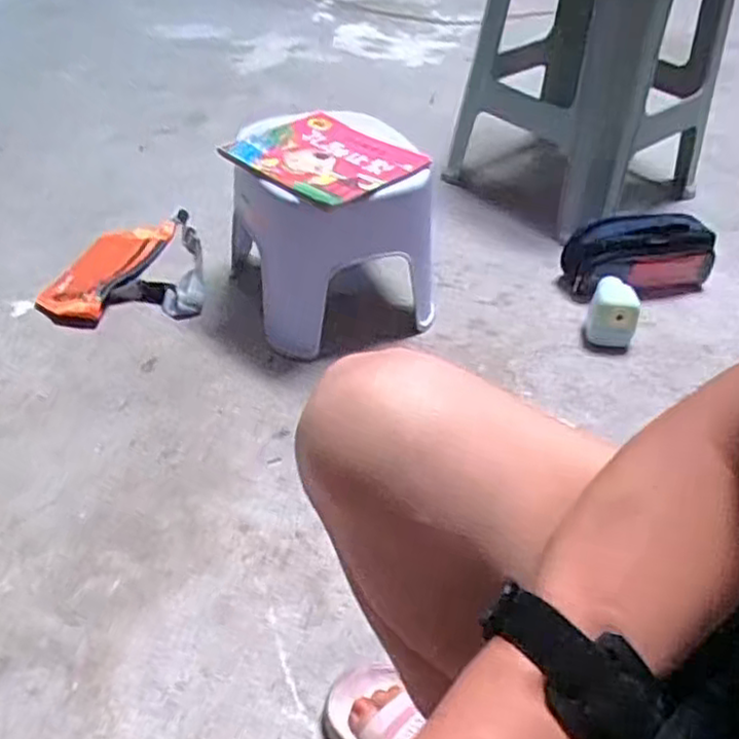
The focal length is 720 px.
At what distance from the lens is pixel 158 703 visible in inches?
25.38

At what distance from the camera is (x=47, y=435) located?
2.867 ft

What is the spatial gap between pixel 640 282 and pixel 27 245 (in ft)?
3.24

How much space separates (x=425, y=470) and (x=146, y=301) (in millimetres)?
846

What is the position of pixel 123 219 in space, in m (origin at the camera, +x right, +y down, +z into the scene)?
(-0.451, -0.275, 1.328)

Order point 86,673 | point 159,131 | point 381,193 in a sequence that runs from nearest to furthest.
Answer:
point 86,673
point 381,193
point 159,131

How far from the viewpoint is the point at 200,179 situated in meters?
1.45

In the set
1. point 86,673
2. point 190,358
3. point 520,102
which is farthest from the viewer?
point 520,102

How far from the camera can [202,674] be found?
0.67m

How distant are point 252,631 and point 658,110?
1.03 m

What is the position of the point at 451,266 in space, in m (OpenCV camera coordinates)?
(0.130, -0.163, 1.151)

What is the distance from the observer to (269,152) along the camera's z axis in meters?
0.94

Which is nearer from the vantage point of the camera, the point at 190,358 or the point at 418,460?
the point at 418,460

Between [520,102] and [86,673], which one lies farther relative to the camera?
[520,102]

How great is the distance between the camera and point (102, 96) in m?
1.75

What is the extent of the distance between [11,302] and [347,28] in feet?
5.13

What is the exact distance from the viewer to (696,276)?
1119 mm

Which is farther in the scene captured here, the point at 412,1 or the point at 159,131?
the point at 412,1

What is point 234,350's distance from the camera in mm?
1013

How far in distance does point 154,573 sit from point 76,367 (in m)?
0.36

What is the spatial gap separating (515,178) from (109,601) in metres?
1.11

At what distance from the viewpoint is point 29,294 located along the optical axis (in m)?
1.08

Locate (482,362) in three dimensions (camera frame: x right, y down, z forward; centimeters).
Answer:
(15.7, -1.0, 100.6)
